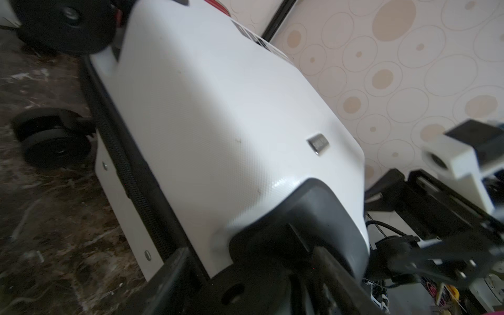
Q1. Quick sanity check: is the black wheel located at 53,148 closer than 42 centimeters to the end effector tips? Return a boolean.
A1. true

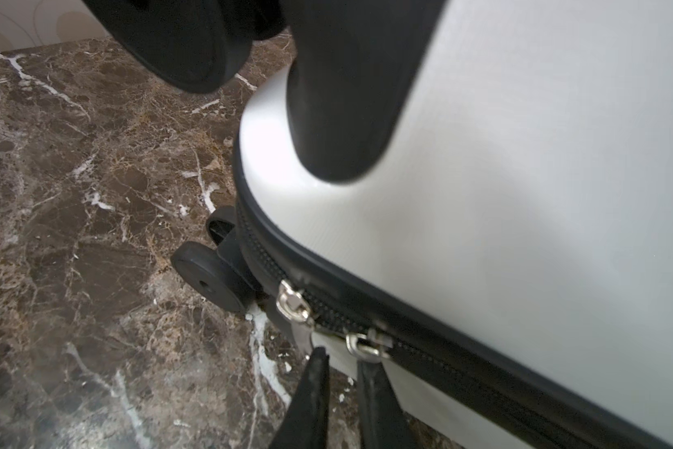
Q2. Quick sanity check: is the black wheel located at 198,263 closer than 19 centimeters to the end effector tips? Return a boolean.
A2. true

